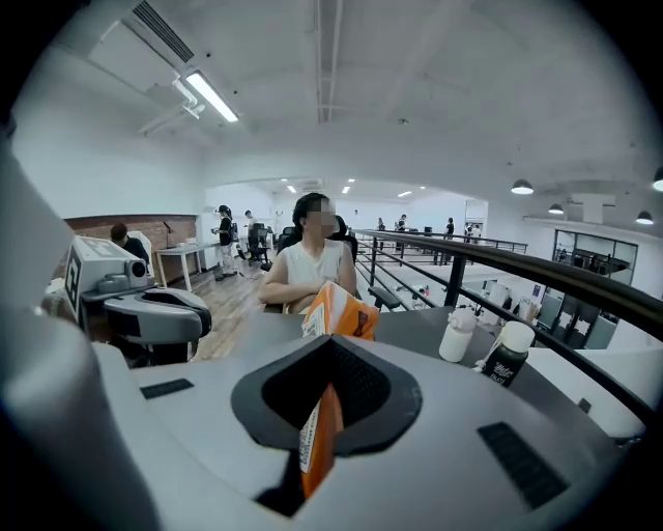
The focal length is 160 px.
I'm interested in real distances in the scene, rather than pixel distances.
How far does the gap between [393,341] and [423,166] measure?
3856 millimetres

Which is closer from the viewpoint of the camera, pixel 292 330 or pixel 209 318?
pixel 209 318

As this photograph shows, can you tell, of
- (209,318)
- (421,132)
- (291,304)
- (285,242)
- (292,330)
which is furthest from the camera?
(421,132)

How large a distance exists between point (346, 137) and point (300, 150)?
0.981 m

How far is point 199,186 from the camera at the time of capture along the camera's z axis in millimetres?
2842

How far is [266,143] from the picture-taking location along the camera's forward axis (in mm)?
2740

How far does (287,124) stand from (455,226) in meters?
5.592

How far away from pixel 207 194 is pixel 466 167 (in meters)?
6.417

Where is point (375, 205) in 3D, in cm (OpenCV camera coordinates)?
(126.1, -166.6, 441.5)

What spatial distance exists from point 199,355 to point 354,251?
1666 millimetres

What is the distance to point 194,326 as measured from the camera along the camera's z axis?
0.089 metres

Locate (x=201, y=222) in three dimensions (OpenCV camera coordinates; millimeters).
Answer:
(-3190, -962, 3096)

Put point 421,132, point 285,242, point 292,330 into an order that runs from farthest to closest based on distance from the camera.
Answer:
point 421,132
point 285,242
point 292,330

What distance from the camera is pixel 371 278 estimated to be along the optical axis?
7.039 ft

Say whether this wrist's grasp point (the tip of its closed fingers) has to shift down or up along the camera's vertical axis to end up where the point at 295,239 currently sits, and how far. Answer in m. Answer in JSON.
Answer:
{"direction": "up", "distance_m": 0.203}

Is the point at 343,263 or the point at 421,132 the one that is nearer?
the point at 343,263

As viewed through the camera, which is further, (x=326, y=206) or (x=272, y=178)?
(x=272, y=178)

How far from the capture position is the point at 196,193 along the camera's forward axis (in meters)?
2.810

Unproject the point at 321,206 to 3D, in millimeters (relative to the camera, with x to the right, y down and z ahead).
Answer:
(-57, -278, 764)

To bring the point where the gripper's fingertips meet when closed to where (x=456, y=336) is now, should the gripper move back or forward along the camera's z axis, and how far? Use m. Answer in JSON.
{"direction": "forward", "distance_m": 0.187}

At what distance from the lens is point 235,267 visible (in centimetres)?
348.9

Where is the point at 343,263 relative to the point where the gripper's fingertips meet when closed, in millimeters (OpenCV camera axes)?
(64, -43, 735)

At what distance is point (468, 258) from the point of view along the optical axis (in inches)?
23.29

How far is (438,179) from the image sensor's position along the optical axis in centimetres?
298.2

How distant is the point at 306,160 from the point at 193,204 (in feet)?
9.143

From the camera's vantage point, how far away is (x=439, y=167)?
2.855 metres

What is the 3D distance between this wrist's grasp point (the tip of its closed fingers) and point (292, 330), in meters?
0.417
